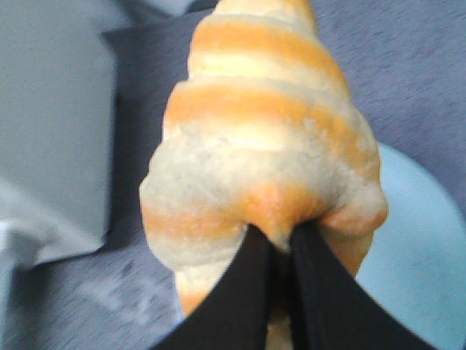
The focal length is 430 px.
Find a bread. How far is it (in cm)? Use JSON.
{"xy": [267, 147], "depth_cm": 10.7}
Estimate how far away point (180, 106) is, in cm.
11.8
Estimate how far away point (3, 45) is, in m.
0.250
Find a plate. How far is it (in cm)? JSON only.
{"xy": [419, 270], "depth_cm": 30.1}
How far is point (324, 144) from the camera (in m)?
0.115
